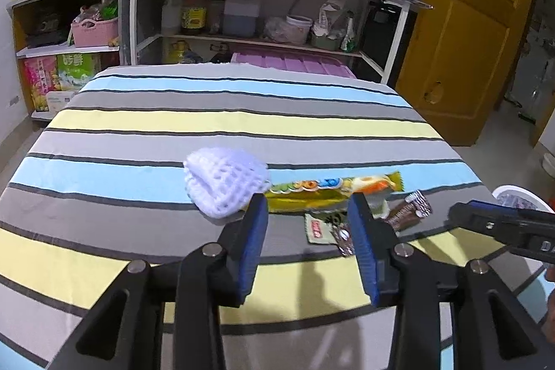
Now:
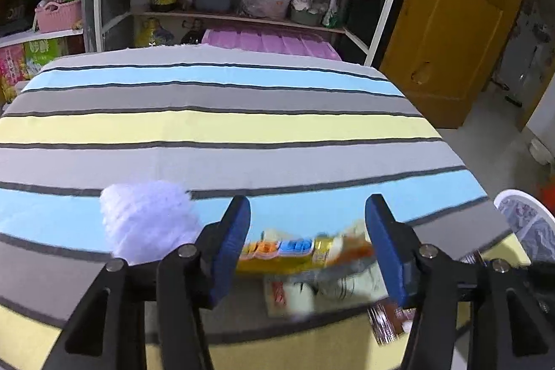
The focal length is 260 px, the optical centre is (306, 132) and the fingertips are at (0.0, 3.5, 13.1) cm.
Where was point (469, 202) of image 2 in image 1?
[464, 184]
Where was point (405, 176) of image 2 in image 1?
[410, 162]
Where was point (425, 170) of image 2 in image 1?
[426, 159]
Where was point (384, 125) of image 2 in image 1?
[393, 127]
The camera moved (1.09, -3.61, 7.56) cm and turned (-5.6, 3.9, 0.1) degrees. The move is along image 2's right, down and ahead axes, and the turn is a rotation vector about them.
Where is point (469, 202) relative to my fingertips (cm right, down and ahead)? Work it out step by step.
Same point in image 1: (464, 184)
Lens distortion: too large to triangulate
Depth by eye ≈ 23.2 cm
Right of the camera ≈ 17.5 cm
Down from the camera ≈ 7.6 cm
From the fingertips = (right, down, depth) - fingertips = (17.5, 7.6, 23.2) - (0.0, 3.5, 13.1) = (17.5, 4.1, 10.1) cm
Between the fingers? no
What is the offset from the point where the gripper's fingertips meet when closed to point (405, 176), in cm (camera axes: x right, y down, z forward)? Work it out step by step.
Same point in image 1: (410, 162)
Lens distortion: small
With the camera's turn undone = (410, 162) rotated by (5.6, -3.9, -0.1) degrees = (389, 136)
Shift in y = 136 - 176 = -40 px
Pixels from centre = 136 - 132 = 4 px
Depth = (focal length * move down - pixels from centre * move ahead) / shift = (260 * (-3.61) - 4 * 7.56) / (-40) = (-938.6 - 30.24) / (-40) = -968.84 / (-40) = 24.2 cm
Right of the camera ≈ 9.8 cm
Down from the camera ≈ 4.4 cm
From the fingertips = (right, down, depth) - fingertips = (9.8, 4.4, 24.2) - (0.0, 3.5, 13.1) = (9.8, 0.9, 11.1) cm
Between the fingers? no
